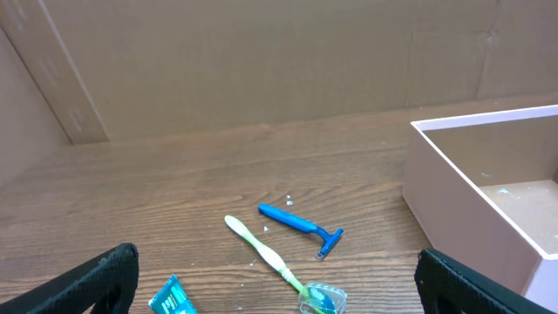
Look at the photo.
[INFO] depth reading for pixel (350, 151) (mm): 477
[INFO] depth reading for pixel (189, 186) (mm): 449
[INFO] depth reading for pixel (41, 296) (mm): 60
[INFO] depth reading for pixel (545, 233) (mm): 285
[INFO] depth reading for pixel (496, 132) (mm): 312
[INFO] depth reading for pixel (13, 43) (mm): 544
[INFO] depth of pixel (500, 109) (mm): 541
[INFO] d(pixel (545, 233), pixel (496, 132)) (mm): 113
